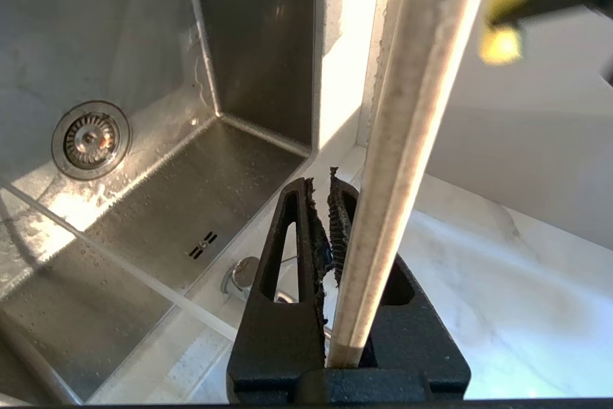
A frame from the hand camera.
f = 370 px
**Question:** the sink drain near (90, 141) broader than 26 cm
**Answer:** no

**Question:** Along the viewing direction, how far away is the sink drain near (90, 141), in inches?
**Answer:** The sink drain near (90, 141) lies at roughly 20.0 in from the camera.

